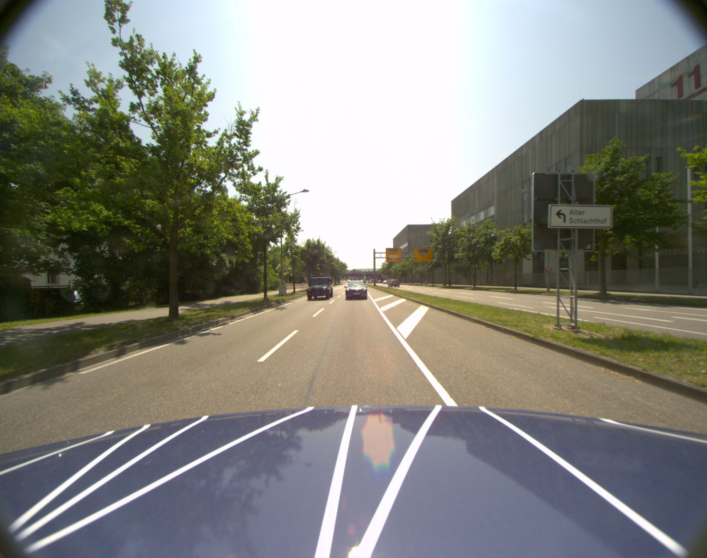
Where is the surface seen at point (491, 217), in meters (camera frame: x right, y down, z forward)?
(25.60, -11.98, 46.46)

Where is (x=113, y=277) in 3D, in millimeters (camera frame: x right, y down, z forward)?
(-14018, -241, 14419)

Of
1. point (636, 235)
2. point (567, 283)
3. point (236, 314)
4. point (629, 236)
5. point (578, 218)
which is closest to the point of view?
point (578, 218)

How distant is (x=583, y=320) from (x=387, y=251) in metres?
43.4

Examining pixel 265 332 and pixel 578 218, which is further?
pixel 265 332

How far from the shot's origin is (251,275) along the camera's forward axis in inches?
1270

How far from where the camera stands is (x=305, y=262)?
124 ft

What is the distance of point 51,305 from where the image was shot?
609 inches

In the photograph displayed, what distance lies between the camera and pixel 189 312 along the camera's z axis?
1326cm

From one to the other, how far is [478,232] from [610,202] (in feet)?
67.6

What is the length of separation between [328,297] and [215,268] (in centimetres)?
987

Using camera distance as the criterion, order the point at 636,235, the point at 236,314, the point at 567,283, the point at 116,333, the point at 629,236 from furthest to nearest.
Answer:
the point at 567,283 → the point at 629,236 → the point at 636,235 → the point at 236,314 → the point at 116,333

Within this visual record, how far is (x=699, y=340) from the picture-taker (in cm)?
617

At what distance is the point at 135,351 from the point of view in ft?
19.2

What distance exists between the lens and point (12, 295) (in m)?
13.5

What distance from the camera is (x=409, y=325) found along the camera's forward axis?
879 centimetres

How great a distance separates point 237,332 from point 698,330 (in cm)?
1449

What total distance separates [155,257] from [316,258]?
905 inches

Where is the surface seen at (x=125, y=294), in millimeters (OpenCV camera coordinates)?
(-18544, 1004, 20024)

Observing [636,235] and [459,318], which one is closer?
[459,318]

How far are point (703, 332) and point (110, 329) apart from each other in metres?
18.4

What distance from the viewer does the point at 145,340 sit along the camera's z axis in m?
6.70

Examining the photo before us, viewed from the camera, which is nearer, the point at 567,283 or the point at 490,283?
the point at 567,283
